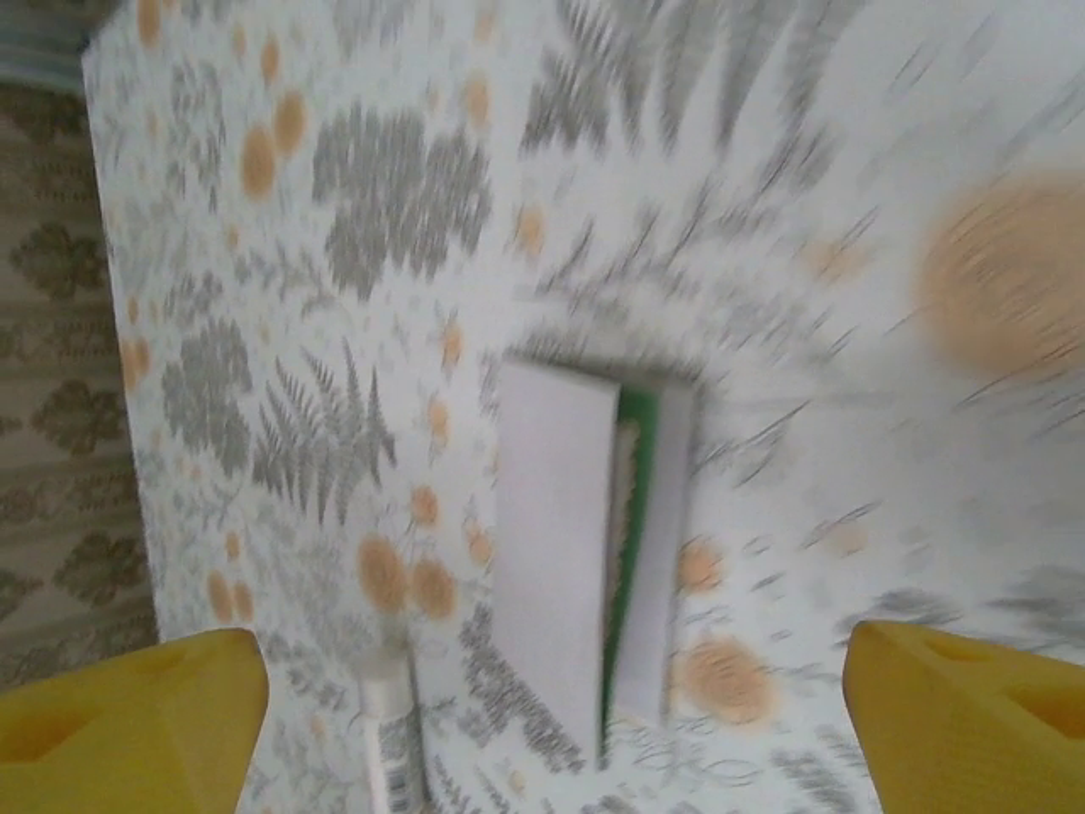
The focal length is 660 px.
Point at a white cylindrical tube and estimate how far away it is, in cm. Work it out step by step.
Pixel: (390, 716)
Endpoints: (363, 735), (419, 728)
Apparent size = √((419 - 363)² + (735 - 728)²) = 56 px
Physical size ≈ 2.6 cm
Depth = focal length × physical size / apparent size = 660 × 2.6 / 56 = 30.6 cm
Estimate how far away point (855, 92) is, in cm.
16.9
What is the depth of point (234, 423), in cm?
42.7
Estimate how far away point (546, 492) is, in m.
0.227
